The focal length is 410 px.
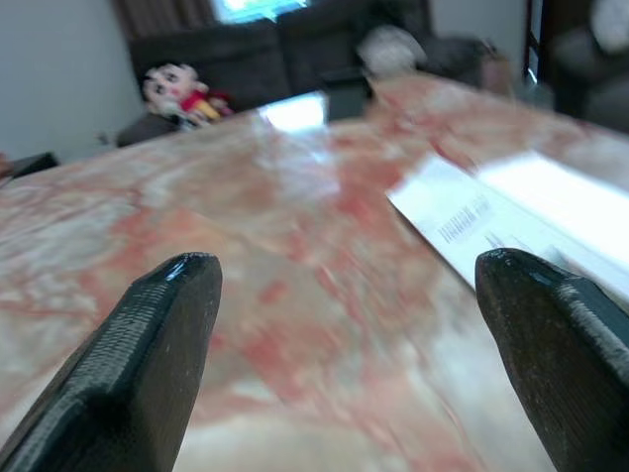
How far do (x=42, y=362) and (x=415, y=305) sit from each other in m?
0.265

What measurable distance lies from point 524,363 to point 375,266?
214 mm

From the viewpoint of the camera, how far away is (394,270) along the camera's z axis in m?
0.285

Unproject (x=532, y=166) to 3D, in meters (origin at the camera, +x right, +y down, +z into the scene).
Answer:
(0.166, -0.053, 0.304)

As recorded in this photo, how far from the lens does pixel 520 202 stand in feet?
0.877

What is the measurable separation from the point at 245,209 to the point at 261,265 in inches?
4.55

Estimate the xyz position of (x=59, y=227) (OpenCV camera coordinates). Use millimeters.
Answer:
(-324, -11, 514)

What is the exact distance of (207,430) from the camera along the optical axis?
0.686ft

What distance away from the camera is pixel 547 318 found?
0.071m

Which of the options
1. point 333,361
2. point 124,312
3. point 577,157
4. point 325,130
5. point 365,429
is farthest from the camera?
point 325,130

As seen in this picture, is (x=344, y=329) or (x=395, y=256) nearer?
(x=344, y=329)

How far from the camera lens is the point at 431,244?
0.295 m

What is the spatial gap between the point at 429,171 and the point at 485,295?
0.273 metres

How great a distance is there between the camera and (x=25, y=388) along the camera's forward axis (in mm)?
270

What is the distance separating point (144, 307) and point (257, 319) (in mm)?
210

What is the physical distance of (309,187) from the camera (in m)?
0.440

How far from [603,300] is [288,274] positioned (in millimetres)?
254

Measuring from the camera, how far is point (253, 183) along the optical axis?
1.595 feet

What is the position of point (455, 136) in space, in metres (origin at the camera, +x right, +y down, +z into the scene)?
(0.167, -0.118, 0.475)

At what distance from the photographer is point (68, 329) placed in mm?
315

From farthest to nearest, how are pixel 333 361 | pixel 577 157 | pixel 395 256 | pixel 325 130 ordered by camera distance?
pixel 325 130 → pixel 577 157 → pixel 395 256 → pixel 333 361

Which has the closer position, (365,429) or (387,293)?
(365,429)

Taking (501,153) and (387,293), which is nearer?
(387,293)
